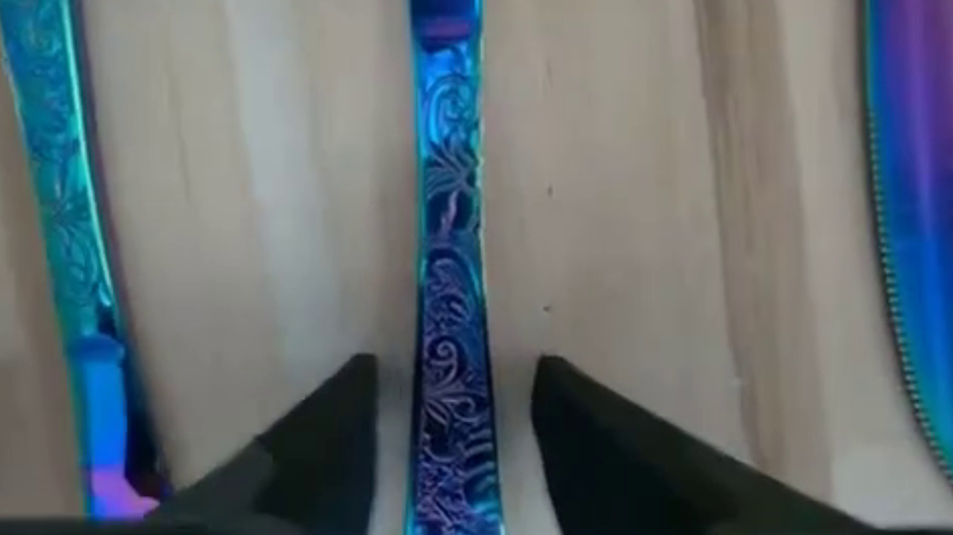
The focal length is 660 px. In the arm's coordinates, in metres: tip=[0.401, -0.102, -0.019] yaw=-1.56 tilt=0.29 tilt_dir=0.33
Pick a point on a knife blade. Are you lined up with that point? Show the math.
Knife blade: at (939, 219)
Spot straight below the gripper: (467, 391)
Gap right in the picture ~ 0.069 m
Gap up in the picture ~ 0.028 m
Picture right, in the arm's axes = (cos(yaw), sin(yaw)) = (cos(-1.56), sin(-1.56)) = (0.011, -1.000)
Picture up, in the arm's axes = (-sin(yaw), cos(yaw)) = (1.000, 0.011)
Move = gap right * picture right + gap up * picture up = 0.069 * (0.011, -1.000) + 0.028 * (1.000, 0.011) = (0.029, -0.069) m
Target = tip + move = (0.401, -0.102) + (0.029, -0.069) = (0.430, -0.171) m
Distance to move = sqrt(0.029**2 + (-0.069)**2) = 0.075 m
Lined up (within 0.02 m)? 0.075 >= 0.02, so no
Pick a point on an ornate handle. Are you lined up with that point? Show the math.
Ornate handle: at (449, 219)
Spot straight below the gripper: (467, 391)
Gap right in the picture ~ -0.004 m
Gap up in the picture ~ 0.028 m
Picture right, in the arm's axes = (cos(yaw), sin(yaw)) = (cos(-1.56), sin(-1.56)) = (0.011, -1.000)
Picture up, in the arm's axes = (-sin(yaw), cos(yaw)) = (1.000, 0.011)
Move = gap right * picture right + gap up * picture up = -0.004 * (0.011, -1.000) + 0.028 * (1.000, 0.011) = (0.028, 0.004) m
Target = tip + move = (0.401, -0.102) + (0.028, 0.004) = (0.429, -0.098) m
Distance to move = sqrt(0.028**2 + 0.004**2) = 0.028 m
Lined up (within 0.02 m)? 0.028 >= 0.02, so no
